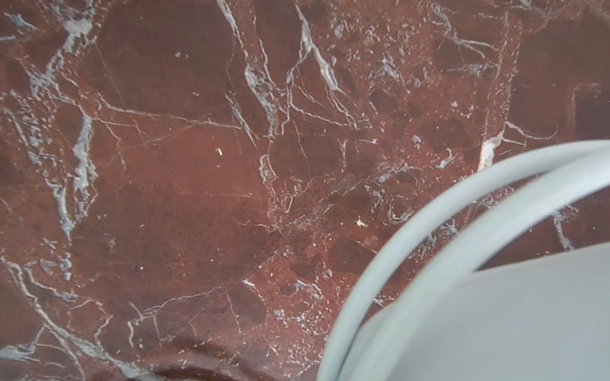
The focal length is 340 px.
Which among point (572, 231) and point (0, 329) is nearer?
point (0, 329)

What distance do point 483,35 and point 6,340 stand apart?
0.356 meters

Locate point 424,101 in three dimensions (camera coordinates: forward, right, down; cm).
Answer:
(24.3, 8.5, -5.8)

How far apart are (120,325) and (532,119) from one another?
0.312m

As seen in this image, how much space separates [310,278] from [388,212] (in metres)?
0.068

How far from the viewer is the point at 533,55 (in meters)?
0.257

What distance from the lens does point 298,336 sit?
0.729 feet

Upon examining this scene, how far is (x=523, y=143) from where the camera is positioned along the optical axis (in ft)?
0.826

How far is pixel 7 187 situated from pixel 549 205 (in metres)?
0.258

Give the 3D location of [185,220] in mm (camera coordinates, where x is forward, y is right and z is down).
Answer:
(218, -73, 18)

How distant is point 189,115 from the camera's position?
0.222 metres

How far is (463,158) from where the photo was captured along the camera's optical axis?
24.5cm

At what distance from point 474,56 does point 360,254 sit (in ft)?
0.519

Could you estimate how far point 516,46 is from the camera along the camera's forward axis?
255mm

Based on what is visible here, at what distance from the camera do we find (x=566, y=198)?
58 mm

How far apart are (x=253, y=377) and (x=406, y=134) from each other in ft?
0.600

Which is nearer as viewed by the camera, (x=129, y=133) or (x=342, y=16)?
(x=129, y=133)

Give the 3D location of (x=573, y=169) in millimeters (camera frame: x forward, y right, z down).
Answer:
(59, 48, -3)

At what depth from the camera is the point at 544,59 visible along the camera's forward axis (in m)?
0.258

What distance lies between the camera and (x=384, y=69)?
24.0 centimetres

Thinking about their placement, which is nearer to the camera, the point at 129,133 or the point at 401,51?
the point at 129,133
